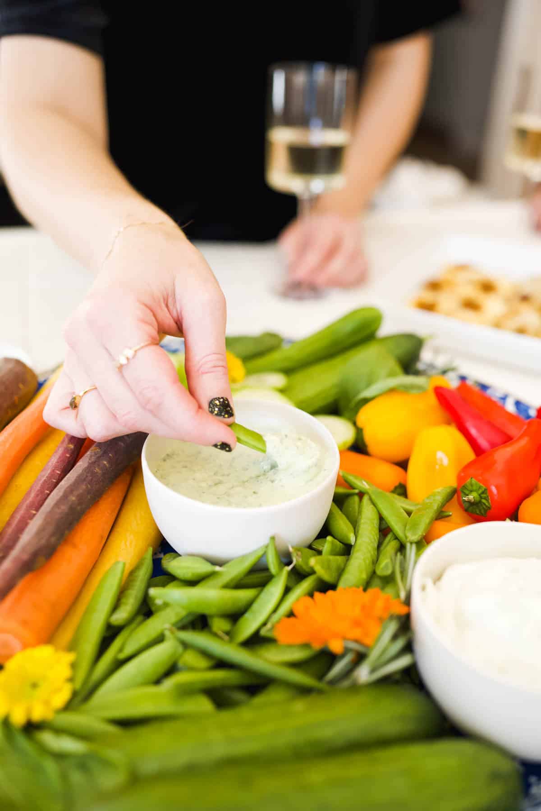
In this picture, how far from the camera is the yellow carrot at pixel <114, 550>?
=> 20.8 inches
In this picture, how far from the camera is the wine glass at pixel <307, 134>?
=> 36.3 inches
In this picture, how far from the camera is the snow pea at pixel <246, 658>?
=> 18.0 inches
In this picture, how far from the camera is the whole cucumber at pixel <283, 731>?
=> 16.6 inches
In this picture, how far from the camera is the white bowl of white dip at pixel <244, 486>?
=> 21.1 inches
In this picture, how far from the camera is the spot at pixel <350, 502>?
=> 22.3 inches
